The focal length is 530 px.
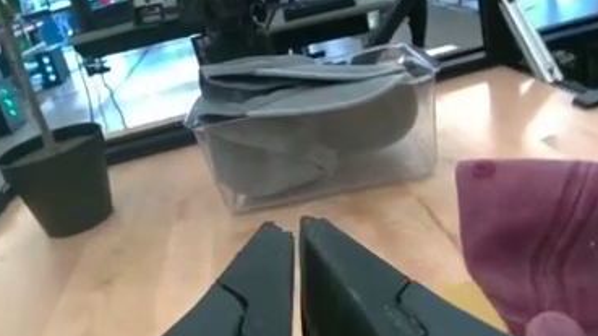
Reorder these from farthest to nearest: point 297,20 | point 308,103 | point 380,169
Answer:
point 297,20 > point 380,169 > point 308,103

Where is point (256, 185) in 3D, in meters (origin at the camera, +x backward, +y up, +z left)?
(-0.523, -0.017, 0.043)

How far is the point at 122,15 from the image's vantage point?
1.31 meters

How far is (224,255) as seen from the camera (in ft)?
1.54

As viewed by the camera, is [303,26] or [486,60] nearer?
[486,60]

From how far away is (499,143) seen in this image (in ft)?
1.84

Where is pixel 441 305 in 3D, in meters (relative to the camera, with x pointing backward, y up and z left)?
(-0.071, -0.018, -0.018)

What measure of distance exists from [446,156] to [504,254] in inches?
13.95

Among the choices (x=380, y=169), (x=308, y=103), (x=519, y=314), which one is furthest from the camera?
(x=380, y=169)

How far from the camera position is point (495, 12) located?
758 millimetres

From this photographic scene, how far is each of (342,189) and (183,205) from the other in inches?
7.15

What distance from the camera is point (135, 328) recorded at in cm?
40.0

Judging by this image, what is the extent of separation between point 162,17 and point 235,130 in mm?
176

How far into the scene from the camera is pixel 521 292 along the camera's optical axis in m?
0.21

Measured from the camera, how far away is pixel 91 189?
0.57 m

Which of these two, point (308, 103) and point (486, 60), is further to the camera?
point (486, 60)

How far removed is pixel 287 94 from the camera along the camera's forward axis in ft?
1.58

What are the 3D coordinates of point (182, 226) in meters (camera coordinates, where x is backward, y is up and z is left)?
(-0.540, -0.060, 0.122)

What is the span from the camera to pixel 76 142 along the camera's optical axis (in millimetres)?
593

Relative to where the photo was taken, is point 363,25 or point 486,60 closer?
point 486,60

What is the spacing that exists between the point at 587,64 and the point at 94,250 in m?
0.71

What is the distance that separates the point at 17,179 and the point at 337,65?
1.166 feet

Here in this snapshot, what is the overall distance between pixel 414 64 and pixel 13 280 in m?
0.46
